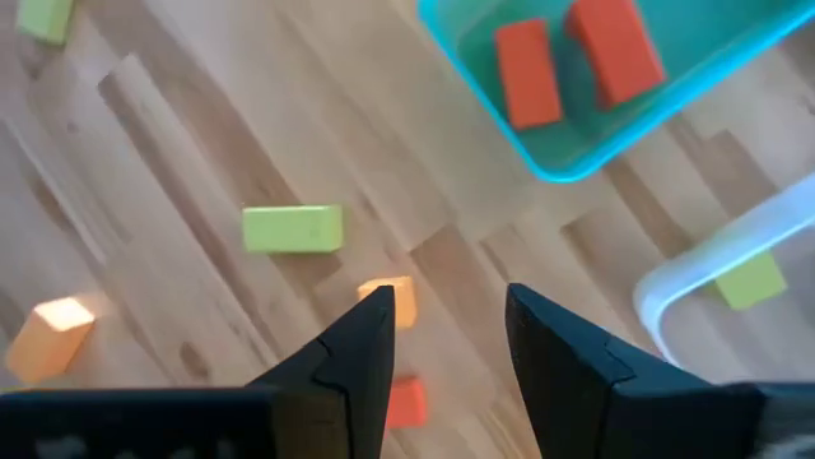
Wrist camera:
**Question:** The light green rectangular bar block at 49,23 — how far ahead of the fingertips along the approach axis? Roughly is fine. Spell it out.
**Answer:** two hundred fifty-four millimetres

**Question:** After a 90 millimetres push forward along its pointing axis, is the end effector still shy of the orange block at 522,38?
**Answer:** yes

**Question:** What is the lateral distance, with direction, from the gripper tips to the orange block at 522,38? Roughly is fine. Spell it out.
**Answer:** right: fifty-two millimetres

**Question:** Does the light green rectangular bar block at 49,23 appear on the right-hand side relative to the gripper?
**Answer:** no

